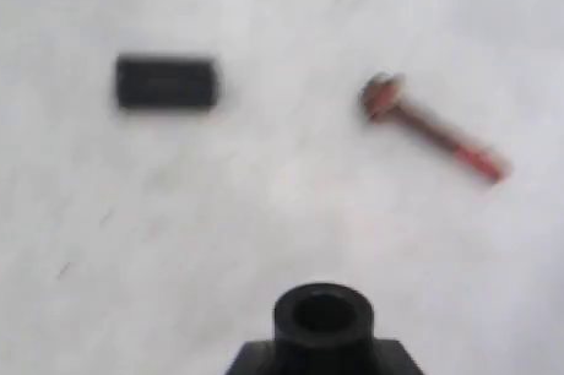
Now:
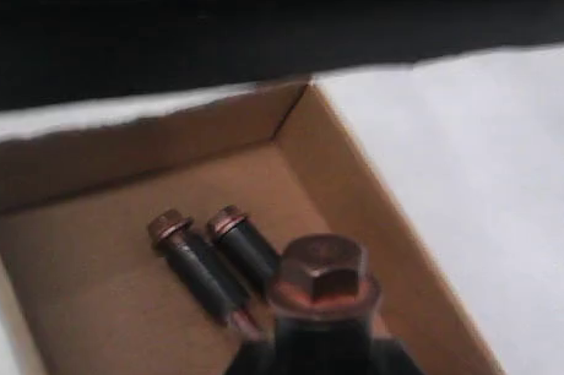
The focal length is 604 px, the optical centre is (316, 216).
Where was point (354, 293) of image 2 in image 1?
moved
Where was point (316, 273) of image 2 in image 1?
moved
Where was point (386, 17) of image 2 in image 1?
out of view
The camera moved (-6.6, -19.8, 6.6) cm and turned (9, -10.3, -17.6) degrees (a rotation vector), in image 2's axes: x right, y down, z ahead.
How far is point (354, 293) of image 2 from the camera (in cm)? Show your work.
In image 1: it moved, so can't triangulate
Depth ≈ 9.5 cm
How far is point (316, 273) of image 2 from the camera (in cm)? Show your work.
In image 1: it moved, so can't triangulate
Depth ≈ 9.2 cm
